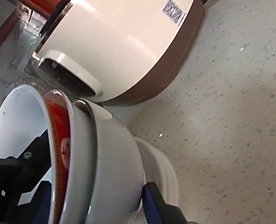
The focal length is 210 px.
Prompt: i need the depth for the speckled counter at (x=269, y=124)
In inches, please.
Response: 6.0 inches

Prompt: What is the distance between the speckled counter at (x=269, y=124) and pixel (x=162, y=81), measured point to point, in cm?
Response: 15.1 centimetres

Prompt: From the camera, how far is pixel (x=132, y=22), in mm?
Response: 223 millimetres

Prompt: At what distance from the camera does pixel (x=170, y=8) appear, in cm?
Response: 23.9 centimetres

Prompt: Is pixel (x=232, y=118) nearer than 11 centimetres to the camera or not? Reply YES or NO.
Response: NO

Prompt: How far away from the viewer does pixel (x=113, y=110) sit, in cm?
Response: 36.9 centimetres

